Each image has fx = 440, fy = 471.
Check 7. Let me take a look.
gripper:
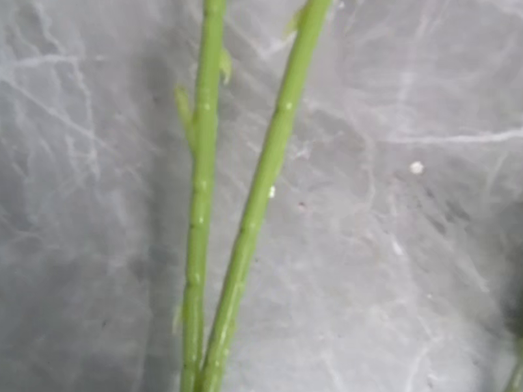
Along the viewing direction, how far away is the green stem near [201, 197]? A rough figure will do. 10cm.
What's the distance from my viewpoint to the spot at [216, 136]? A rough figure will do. 10cm.
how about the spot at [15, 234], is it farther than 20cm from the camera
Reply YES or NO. NO.
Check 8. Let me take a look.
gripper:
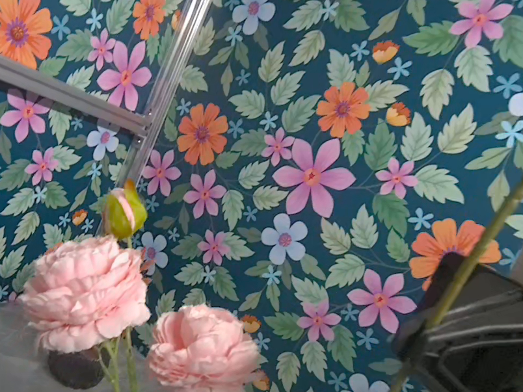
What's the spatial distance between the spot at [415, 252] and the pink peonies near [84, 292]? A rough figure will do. 63cm.
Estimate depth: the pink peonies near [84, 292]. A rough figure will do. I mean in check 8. 22cm.
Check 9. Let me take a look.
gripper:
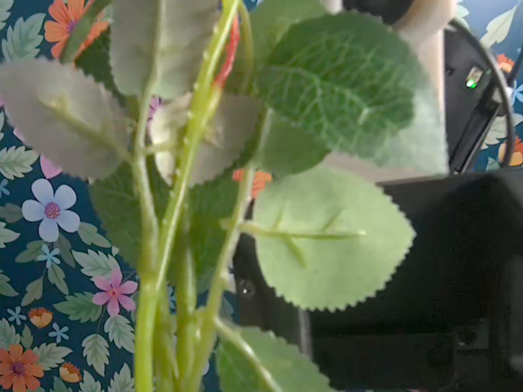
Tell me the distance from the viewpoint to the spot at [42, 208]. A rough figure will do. 61cm.
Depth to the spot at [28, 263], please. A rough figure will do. 62cm.
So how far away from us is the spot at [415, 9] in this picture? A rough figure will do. 15cm.
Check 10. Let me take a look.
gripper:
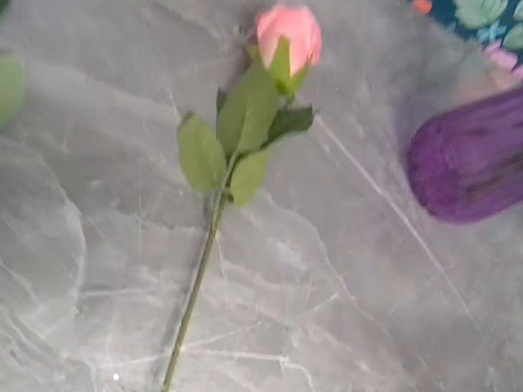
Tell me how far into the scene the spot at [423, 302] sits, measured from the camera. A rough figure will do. 43cm.
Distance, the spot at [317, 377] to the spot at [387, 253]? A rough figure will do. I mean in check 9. 3cm.
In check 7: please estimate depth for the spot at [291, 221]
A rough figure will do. 11cm.
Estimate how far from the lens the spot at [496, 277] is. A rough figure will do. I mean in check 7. 13cm.
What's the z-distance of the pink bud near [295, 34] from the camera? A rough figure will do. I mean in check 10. 34cm.
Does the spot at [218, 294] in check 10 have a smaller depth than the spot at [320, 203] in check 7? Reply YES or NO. NO.
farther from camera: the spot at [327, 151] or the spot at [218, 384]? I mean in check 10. The spot at [327, 151].
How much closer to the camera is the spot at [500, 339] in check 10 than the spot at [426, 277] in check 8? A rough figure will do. 24cm.
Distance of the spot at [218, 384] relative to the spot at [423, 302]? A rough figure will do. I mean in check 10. 24cm.
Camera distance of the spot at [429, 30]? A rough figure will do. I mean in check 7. 12cm.
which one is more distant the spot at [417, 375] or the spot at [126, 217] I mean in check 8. The spot at [126, 217].
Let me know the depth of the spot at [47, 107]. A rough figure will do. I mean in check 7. 9cm.
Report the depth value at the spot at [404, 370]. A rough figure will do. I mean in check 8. 19cm.
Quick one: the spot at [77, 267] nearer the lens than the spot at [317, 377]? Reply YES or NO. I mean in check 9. NO.
